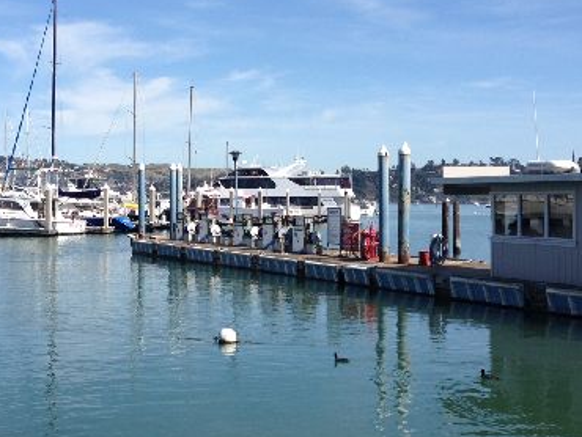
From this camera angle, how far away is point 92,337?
2852 cm

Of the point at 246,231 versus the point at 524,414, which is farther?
the point at 246,231

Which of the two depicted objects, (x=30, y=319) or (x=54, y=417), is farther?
(x=30, y=319)

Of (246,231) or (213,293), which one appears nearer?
(213,293)

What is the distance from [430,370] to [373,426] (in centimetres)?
625

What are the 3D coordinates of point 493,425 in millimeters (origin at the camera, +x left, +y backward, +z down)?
(-3784, -18040, 3895)

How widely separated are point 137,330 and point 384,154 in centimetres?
1674

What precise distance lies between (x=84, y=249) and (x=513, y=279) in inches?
1970

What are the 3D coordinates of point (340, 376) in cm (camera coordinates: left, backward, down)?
(-118, -2274, 381)

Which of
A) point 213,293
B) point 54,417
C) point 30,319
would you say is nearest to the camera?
point 54,417

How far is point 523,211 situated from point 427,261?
30.9 ft

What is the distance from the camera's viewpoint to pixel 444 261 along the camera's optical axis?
41.6m

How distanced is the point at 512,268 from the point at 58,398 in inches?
736

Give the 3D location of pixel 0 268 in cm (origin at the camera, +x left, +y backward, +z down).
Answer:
(1792, -5645, 308)

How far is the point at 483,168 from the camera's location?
120ft

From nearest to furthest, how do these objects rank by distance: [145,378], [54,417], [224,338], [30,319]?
1. [54,417]
2. [145,378]
3. [224,338]
4. [30,319]

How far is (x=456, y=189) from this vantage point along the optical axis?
35923 mm

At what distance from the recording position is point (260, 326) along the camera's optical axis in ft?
102

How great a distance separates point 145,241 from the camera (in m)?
66.5

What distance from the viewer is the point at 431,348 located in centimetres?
2696

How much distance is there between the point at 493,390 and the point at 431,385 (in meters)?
1.34

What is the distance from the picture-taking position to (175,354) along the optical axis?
83.4 ft

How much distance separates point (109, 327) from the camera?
1207 inches
